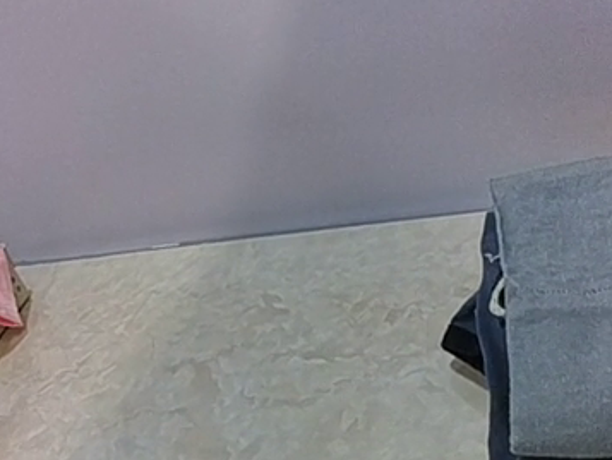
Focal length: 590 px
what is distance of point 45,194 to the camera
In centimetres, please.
79.2 centimetres
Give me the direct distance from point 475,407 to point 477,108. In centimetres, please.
28.3 centimetres
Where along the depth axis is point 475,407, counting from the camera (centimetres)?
37.3 centimetres
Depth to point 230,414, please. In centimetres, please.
44.7 centimetres
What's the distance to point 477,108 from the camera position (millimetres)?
526 millimetres
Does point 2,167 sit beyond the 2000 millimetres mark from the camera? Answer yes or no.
no
